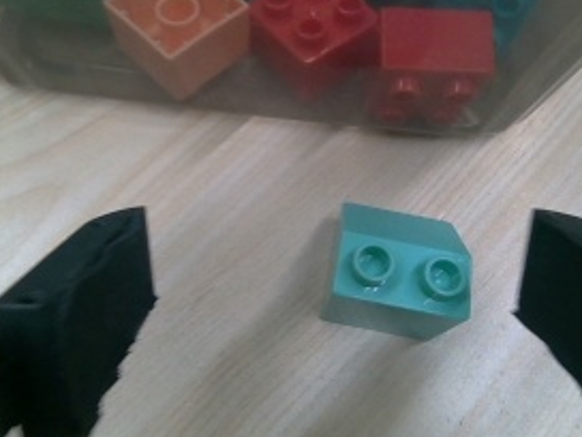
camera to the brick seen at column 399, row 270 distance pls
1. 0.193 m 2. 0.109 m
2
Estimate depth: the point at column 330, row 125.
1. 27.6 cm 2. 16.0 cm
2
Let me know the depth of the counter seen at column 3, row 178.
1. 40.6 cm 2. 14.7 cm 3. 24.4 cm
2
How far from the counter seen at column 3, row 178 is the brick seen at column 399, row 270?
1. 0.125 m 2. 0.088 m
1
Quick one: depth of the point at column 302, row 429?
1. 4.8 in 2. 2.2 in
1
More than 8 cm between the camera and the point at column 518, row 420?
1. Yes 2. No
1
